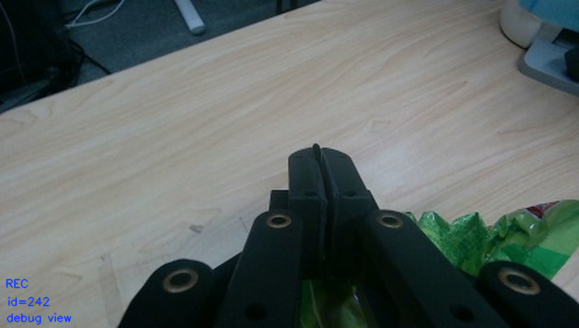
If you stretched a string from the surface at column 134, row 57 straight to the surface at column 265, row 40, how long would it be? 1.171m
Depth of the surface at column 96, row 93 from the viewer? 0.289m
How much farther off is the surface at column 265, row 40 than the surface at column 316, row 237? 0.238m
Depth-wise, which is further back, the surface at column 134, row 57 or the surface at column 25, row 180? The surface at column 134, row 57
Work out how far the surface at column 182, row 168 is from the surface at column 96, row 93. 0.137m
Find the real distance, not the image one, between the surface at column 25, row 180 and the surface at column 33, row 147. 0.036m
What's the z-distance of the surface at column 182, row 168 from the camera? 0.238m
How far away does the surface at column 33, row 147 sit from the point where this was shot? 0.258m
